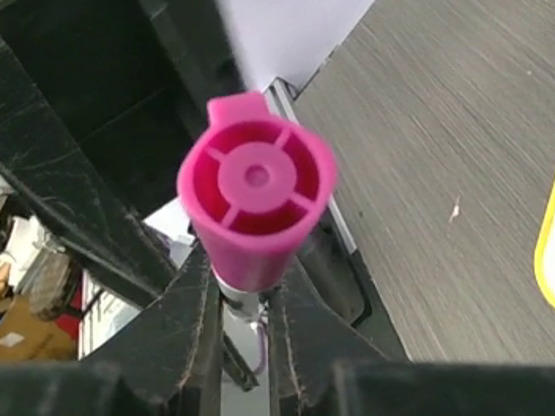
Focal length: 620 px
In this picture, how far from the camera is the surface at (294, 200) (mm)? Number only.
71
What depth does the camera see the surface at (437, 308) at (mm)? Number only.
489
Of the surface at (52, 314) and the surface at (465, 222), which is a longer way from the camera?
surface at (52, 314)
please estimate depth for the surface at (108, 70)
Report lengths in mm. Number only.
171
